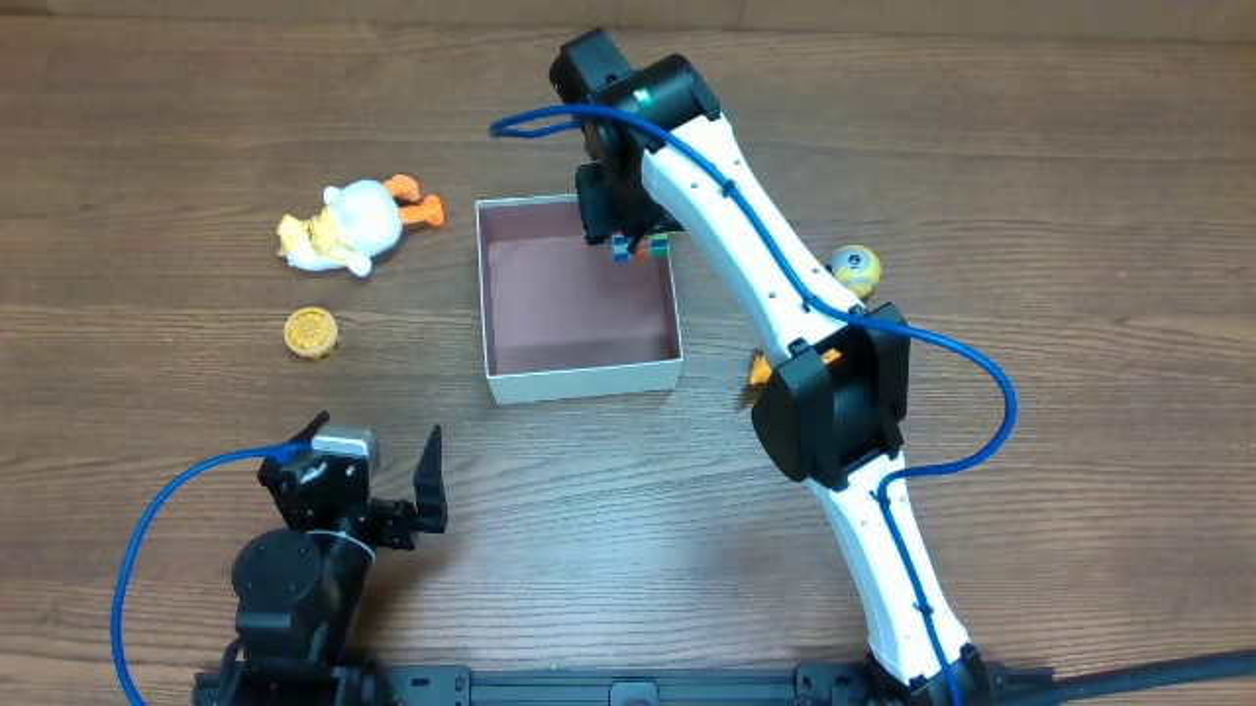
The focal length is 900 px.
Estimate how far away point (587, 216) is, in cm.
79.6
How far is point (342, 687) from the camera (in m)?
0.616
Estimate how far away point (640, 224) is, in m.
0.795
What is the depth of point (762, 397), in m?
0.602
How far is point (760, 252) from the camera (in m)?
0.581
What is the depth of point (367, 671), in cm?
69.8
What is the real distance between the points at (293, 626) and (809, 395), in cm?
35.7
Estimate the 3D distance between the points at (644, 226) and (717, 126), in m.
0.192
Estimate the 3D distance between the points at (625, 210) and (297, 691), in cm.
44.5
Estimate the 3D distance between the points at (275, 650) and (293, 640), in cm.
2.5
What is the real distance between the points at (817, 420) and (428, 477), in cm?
31.2
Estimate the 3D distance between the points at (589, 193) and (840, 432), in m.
0.329
